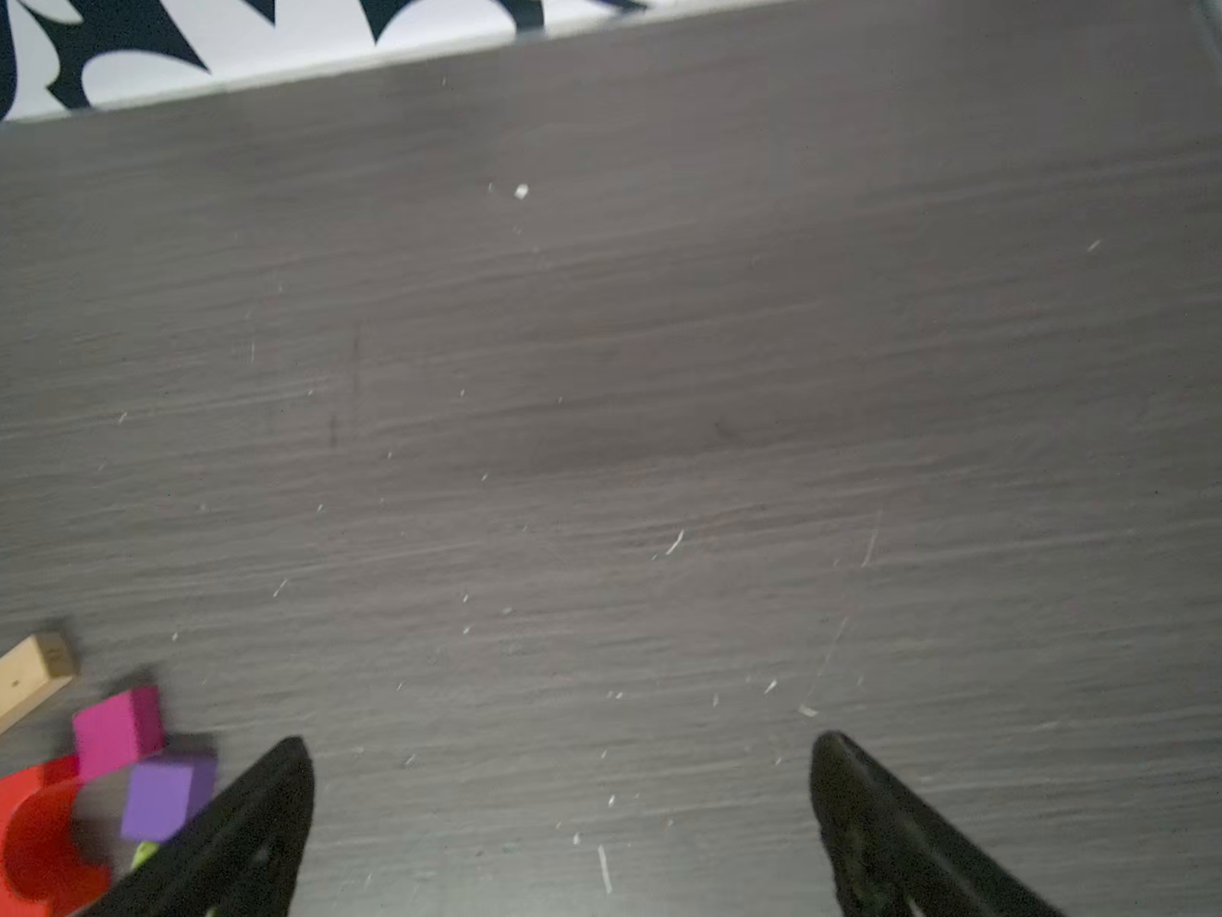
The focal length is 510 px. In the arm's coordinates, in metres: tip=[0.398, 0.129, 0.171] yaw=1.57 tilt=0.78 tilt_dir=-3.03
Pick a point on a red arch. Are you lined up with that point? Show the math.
Red arch: pixel (34, 841)
Where the gripper would land if lowered straight down: (597, 681)
Offset right in the image ≈ -0.251 m
Offset up in the image ≈ -0.063 m
Image right, in the arm's axes = (cos(yaw), sin(yaw)) = (cos(1.57), sin(1.57)) = (0.001, 1.000)
Image up, in the arm's axes = (-sin(yaw), cos(yaw)) = (-1.000, 0.001)
Move = offset right * image right + offset up * image up = -0.251 * (0.001, 1.000) + (-0.063) * (-1.000, 0.001) = (0.063, -0.251) m
Goal = tip + move = (0.398, 0.129) + (0.063, -0.251) = (0.461, -0.122) m
Distance to move = sqrt(0.063^2 + (-0.251)^2) = 0.259 m
Lined up (within 0.02 m)? 0.259 >= 0.02, so no
